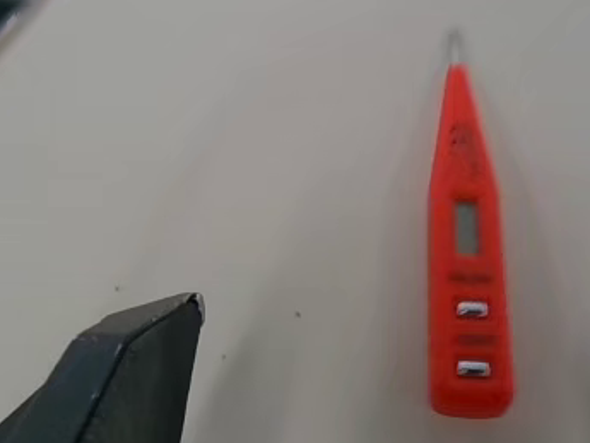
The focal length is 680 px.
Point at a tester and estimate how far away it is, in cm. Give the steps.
Position in the image: (467, 267)
Edge pixels: (427, 238), (501, 237)
Size in the image = √((501 - 427)² + (238 - 237)²) = 74 px
Actual size ≈ 1.7 cm
Distance from the camera = focal length × actual size / size in the image = 680 × 1.7 / 74 = 15.6 cm
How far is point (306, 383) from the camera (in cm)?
14.2
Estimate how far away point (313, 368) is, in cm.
14.3
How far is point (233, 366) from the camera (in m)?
0.143
